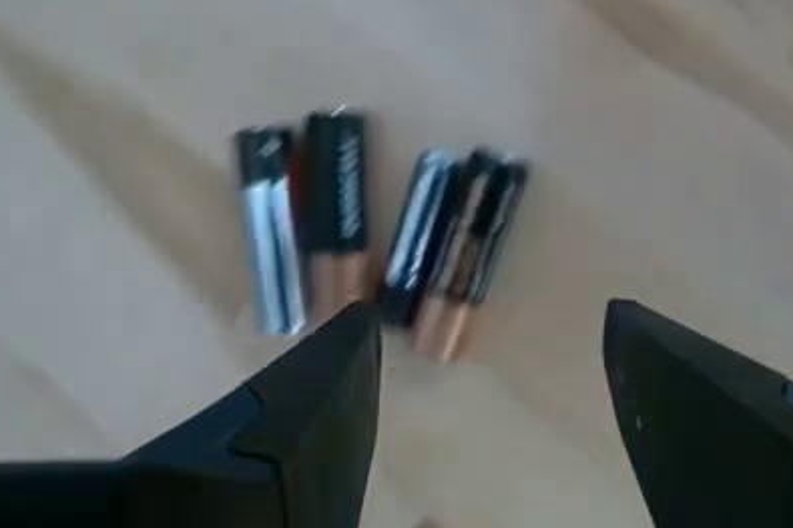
(1) I need the length of the copper-topped battery at (492, 181).
Solution: Approximately 51 mm.
(2) What distance is the silver-and-black battery at (263, 143) from the camera at?
Solution: Approximately 154 mm.
(3) Depth reading at the copper-topped battery at (492, 181)?
Solution: Approximately 150 mm.
(4) How much is the width of the copper-topped battery at (492, 181)?
Solution: Approximately 13 mm.
